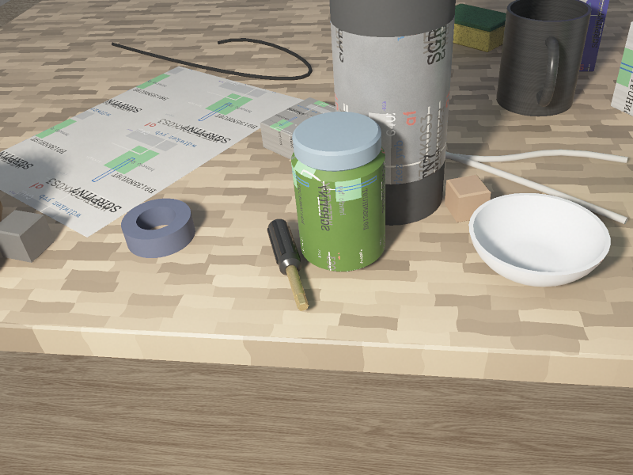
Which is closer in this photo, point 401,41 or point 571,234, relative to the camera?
point 401,41

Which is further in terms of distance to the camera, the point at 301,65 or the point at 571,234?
the point at 301,65

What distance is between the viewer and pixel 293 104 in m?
0.683

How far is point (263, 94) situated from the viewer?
709 mm

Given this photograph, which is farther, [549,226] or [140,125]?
[140,125]

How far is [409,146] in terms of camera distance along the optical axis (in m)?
0.450

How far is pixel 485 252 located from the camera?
412 mm

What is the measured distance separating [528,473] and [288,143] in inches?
35.61

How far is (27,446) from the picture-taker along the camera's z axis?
1.289m

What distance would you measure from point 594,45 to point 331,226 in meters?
0.443

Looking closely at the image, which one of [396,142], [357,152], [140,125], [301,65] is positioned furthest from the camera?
[301,65]

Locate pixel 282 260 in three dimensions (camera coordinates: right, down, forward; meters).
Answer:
(-0.025, 0.017, 0.444)

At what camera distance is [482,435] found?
123.1cm

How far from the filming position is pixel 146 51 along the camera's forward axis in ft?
2.741

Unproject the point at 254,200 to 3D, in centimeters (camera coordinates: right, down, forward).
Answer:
(-5.5, -3.3, 53.7)

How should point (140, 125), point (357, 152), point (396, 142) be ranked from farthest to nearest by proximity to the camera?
point (140, 125), point (396, 142), point (357, 152)

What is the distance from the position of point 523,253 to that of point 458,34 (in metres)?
0.427

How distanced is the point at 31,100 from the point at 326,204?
0.511m

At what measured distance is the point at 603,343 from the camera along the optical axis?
15.05 inches

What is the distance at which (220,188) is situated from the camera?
0.557 m

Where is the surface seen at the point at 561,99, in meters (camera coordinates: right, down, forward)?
(0.246, -0.139, 0.611)

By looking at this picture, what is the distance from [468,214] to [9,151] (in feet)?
1.573

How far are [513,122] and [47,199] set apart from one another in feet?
1.505
